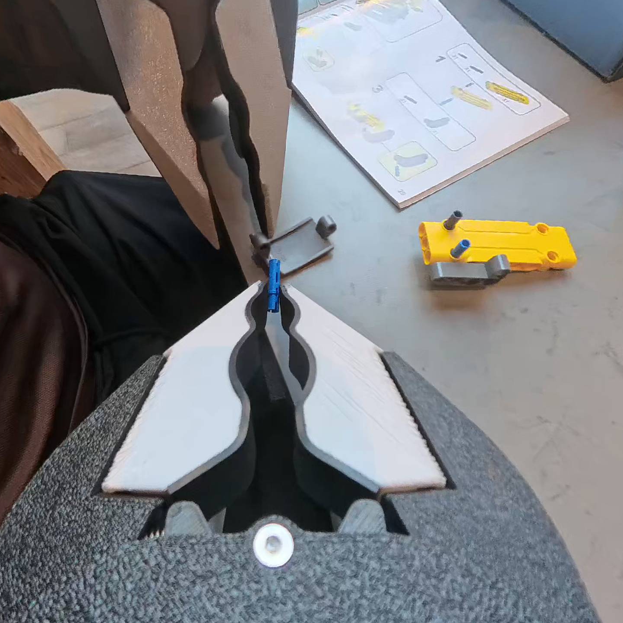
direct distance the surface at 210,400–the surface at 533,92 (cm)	27.9
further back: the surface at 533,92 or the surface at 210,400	surface at 533,92
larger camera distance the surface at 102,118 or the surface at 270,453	surface at 102,118
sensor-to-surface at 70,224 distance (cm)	30.9
